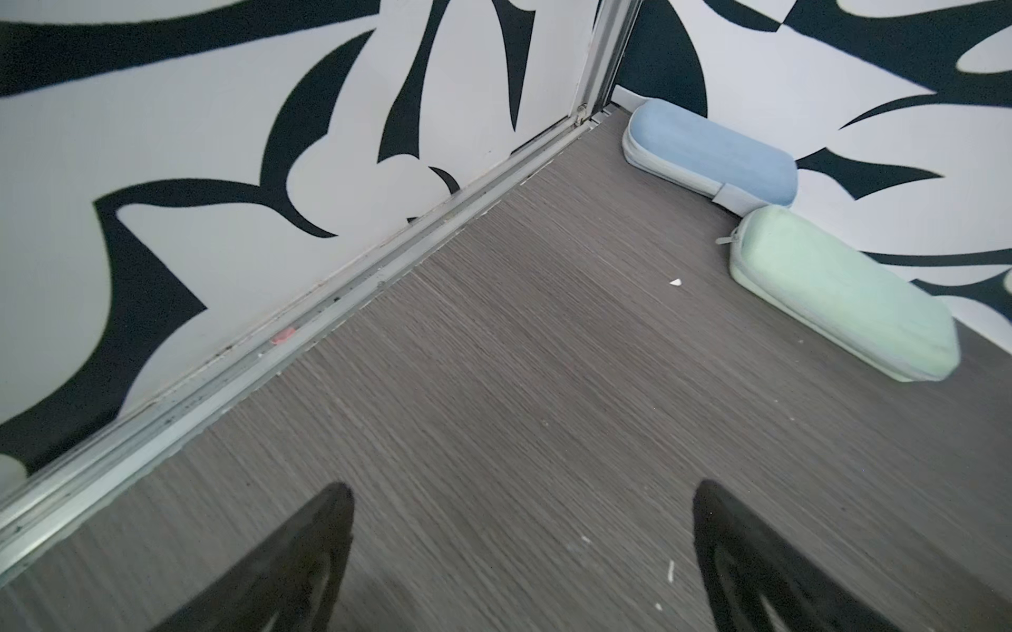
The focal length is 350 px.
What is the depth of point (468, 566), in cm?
18.5
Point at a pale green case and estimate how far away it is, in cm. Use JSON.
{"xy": [844, 295], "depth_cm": 28.3}
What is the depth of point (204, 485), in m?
0.187
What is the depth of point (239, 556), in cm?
17.4
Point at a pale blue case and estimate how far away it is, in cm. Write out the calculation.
Position in the image: (711, 154)
Opposite edges: (627, 126), (794, 197)
Apparent span = sqrt((794 - 627)^2 + (197 - 126)^2) = 181 px
Real span: about 17.3 cm
Depth = focal length * real span / apparent span = 350 * 17.3 / 181 = 33.5 cm
